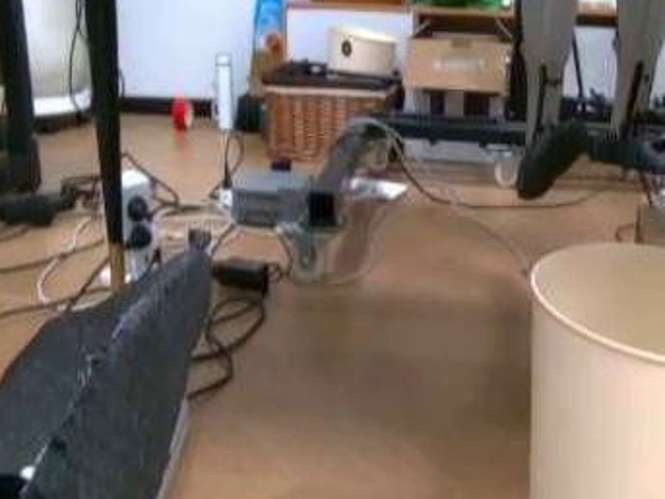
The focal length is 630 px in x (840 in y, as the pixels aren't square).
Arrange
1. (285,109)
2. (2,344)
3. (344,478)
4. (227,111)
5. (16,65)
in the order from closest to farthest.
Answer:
(344,478), (2,344), (16,65), (285,109), (227,111)

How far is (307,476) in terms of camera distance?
77.9 centimetres

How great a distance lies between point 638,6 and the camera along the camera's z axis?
114.5 centimetres

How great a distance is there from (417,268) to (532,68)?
0.404 m

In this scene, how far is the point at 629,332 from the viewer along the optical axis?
0.606m

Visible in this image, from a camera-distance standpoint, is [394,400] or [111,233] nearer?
[394,400]

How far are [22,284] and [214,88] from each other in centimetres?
139.4

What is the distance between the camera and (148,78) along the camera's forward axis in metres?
2.796

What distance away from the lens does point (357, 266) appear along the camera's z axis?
53.08 inches

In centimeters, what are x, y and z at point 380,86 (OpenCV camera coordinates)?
(16.4, -39.6, 203.9)

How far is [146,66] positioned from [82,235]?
140.1 cm

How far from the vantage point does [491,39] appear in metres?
2.166

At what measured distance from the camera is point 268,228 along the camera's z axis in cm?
156.1

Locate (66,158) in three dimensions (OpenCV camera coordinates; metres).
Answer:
(-0.861, -0.224, 2.191)

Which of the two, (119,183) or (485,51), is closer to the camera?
(119,183)

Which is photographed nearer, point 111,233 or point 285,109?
point 111,233

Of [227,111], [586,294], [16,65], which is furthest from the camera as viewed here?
[227,111]

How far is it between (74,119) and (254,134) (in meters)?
0.714

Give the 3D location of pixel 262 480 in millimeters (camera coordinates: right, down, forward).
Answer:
(-81, 209, 774)

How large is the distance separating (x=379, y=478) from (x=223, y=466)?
0.635 ft

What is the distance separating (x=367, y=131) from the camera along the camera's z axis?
1.716 metres

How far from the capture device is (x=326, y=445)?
829 mm

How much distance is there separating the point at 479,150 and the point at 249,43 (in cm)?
112.1
